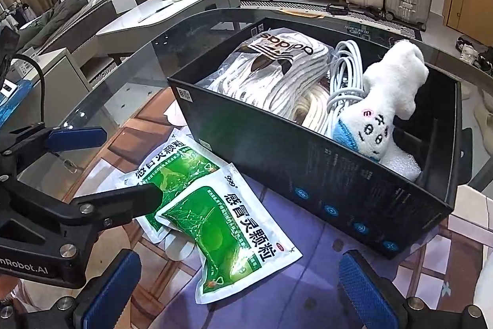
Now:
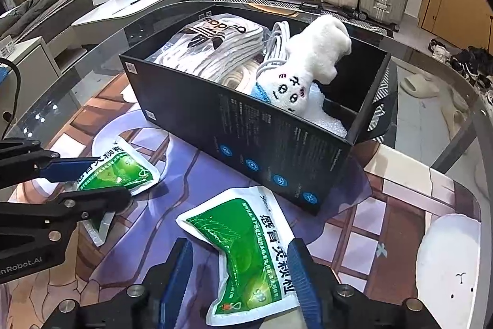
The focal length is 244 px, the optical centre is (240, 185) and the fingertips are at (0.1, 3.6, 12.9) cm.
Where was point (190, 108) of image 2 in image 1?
[258, 144]
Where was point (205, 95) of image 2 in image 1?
[282, 134]
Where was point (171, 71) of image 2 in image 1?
[237, 104]
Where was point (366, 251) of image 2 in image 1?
[433, 291]
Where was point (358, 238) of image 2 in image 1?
[427, 279]
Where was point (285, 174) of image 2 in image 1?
[368, 222]
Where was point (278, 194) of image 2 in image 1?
[355, 239]
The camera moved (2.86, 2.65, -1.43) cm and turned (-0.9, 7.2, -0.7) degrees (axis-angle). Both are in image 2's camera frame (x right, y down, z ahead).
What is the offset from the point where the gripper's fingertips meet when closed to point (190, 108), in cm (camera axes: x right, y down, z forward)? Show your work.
Match in image 1: (258, 144)
Lens distortion: too large to triangulate
Depth by eye ≈ 15.1 cm
Right of the camera ≈ -3.3 cm
Down from the camera ≈ -5.0 cm
From the fingertips = (right, down, depth) − fingertips = (-3.3, -5.0, 15.1) − (0.1, 3.6, 12.9) = (-3.4, -8.6, 2.2) cm
Would the fingertips close on that exact spot? no
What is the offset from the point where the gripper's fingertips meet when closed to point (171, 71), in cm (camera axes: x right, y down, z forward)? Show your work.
Match in image 1: (237, 104)
Lens distortion: too large to triangulate
Depth by eye ≈ 13.1 cm
Right of the camera ≈ -4.1 cm
Down from the camera ≈ -6.8 cm
From the fingertips = (right, down, depth) − fingertips = (-4.1, -6.8, 13.1) − (0.1, 3.6, 12.9) = (-4.2, -10.4, 0.2) cm
Would the fingertips close on that exact spot? no
